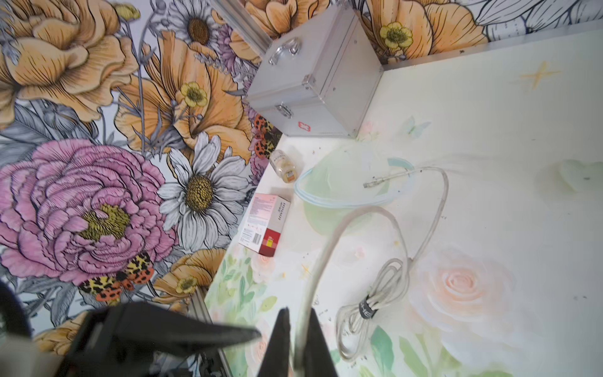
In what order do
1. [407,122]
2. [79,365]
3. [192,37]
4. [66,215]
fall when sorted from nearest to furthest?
[79,365]
[407,122]
[66,215]
[192,37]

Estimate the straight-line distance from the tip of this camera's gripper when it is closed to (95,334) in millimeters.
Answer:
127

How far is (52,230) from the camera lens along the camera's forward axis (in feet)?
1.50

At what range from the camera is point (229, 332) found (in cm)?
13.9

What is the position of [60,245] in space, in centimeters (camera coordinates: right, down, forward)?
(-52.9, 10.1, 47.2)

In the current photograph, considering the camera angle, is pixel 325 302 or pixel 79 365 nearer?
pixel 79 365

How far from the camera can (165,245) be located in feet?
1.98

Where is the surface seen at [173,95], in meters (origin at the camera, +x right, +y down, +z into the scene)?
(-0.308, -0.238, 0.532)

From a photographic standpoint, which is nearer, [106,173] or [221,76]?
[106,173]

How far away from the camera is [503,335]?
0.22 meters

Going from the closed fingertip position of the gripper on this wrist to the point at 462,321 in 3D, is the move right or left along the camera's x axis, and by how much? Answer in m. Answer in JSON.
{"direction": "right", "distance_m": 0.192}

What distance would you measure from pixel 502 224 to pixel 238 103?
2.072 ft

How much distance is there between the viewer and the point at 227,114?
0.62m

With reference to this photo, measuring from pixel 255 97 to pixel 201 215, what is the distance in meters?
0.36

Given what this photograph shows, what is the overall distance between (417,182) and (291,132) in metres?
0.35

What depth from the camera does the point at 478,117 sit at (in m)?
0.31

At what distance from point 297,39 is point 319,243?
377mm

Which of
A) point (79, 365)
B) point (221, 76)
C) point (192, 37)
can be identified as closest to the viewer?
point (79, 365)

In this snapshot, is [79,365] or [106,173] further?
[106,173]

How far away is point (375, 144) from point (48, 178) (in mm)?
676

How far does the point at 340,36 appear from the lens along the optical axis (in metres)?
0.37

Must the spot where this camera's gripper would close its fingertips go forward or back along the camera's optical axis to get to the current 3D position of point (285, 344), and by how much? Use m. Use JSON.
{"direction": "back", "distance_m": 0.024}

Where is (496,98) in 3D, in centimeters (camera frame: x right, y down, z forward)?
(28.5, -13.1, 29.9)

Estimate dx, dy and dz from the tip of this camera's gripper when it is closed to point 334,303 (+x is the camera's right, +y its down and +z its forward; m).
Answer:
(0.064, 0.117, 0.262)

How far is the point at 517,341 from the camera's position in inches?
8.35

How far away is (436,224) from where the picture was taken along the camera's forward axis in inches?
11.64

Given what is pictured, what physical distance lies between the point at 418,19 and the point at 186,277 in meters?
0.82
